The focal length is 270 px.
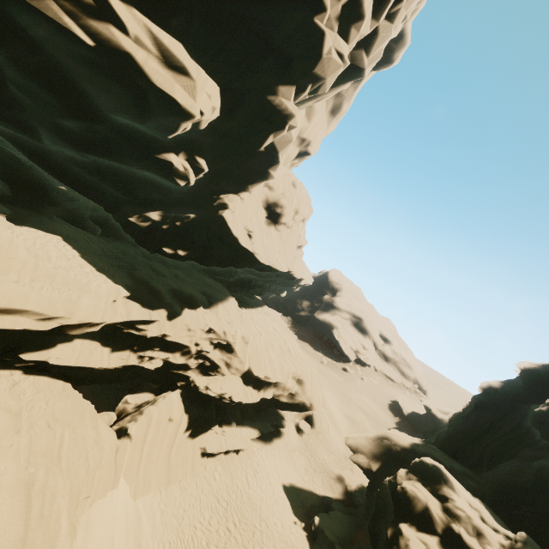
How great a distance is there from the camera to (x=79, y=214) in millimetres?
39875

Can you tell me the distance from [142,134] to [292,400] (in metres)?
22.8

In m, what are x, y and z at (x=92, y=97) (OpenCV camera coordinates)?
(-7.87, -7.65, 11.85)

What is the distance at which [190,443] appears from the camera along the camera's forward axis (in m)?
17.2

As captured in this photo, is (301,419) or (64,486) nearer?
(64,486)

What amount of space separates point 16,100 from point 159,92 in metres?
7.10

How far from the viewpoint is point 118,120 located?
525 inches

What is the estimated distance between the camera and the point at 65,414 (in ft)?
35.9

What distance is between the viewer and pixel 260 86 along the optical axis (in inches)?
597

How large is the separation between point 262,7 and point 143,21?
6.28 m

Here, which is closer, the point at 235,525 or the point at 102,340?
the point at 102,340

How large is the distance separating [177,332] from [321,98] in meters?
20.3

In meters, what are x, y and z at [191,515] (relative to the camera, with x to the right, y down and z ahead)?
(-4.39, 12.80, 14.55)

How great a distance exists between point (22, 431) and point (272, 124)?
18042mm

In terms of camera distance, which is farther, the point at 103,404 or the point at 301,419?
the point at 301,419

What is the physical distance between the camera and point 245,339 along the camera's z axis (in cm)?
2106

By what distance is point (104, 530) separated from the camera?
36.7ft

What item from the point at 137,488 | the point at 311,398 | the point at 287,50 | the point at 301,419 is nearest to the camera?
the point at 137,488

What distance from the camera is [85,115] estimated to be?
12086 mm

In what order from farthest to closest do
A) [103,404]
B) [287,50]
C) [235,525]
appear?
1. [103,404]
2. [235,525]
3. [287,50]

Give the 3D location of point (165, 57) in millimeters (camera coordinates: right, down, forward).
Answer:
(-4258, -8467, 10688)

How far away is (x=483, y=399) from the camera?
74.9 ft

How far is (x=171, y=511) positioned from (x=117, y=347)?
879 cm
